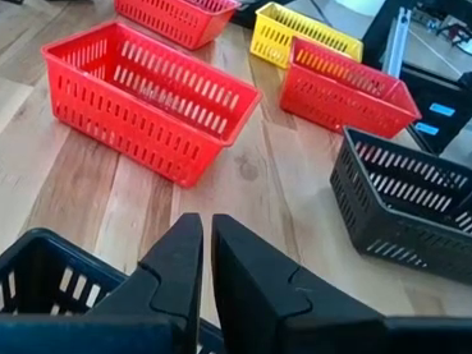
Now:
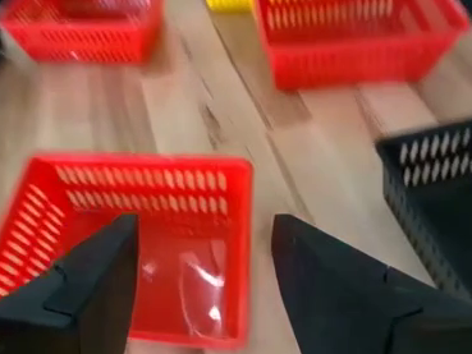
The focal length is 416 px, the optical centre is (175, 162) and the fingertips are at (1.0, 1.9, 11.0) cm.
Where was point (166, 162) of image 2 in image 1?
[205, 71]
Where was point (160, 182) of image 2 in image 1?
[190, 85]
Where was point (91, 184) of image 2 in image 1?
[139, 64]
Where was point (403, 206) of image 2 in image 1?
[347, 174]
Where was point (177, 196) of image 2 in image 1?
[194, 102]
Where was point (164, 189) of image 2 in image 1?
[189, 92]
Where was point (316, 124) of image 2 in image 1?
[298, 133]
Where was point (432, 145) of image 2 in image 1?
[376, 153]
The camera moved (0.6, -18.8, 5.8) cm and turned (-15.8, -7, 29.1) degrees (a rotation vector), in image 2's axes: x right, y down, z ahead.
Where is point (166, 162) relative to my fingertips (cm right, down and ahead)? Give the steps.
In image 1: (205, 71)
Lens distortion: small
Corrected for the turn = (205, 71) rotated by (15.8, 7, -29.1) degrees = (176, -74)
Disparity in y = -74 - 162 = -236 px
Pixels from centre = -74 - 162 = -236 px
Depth = (focal length × move down - pixels from centre × move ahead) / disparity = (416 × (-18.8) - (-236) × 5.8) / (-236) = (-7820.8 - (-1368.8)) / (-236) = -6452 / (-236) = 27.3 cm
Right of the camera = (x - centre x) × depth / focal length = (166 - 175) × 27.3 / 416 = -0.6 cm
Down from the camera = (y - centre y) × depth / focal length = (162 - 162) × 27.3 / 416 = 0.0 cm
From the fingertips = (right, down, depth) - fingertips = (-0.6, 0.0, 27.3) - (1.0, 1.9, 11.0) = (-1.6, -1.9, 16.3) cm
Would the fingertips close on that exact spot? no
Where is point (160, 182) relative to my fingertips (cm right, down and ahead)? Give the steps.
In image 1: (190, 85)
Lens distortion: small
Corrected for the turn = (190, 85) rotated by (15.8, 7, -29.1) degrees = (169, -50)
Disparity in y = -50 - 182 = -232 px
Pixels from centre = -50 - 162 = -212 px
Depth = (focal length × move down - pixels from centre × move ahead) / disparity = (416 × (-18.8) - (-212) × 5.8) / (-232) = (-7820.8 - (-1229.6)) / (-232) = -6591.2 / (-232) = 28.4 cm
Right of the camera = (x - centre x) × depth / focal length = (160 - 175) × 28.4 / 416 = -1.0 cm
Down from the camera = (y - centre y) × depth / focal length = (182 - 162) × 28.4 / 416 = 1.4 cm
From the fingertips = (right, down, depth) - fingertips = (-1.0, 1.4, 28.4) - (1.0, 1.9, 11.0) = (-2.0, -0.5, 17.4) cm
Would the fingertips close on that exact spot? no
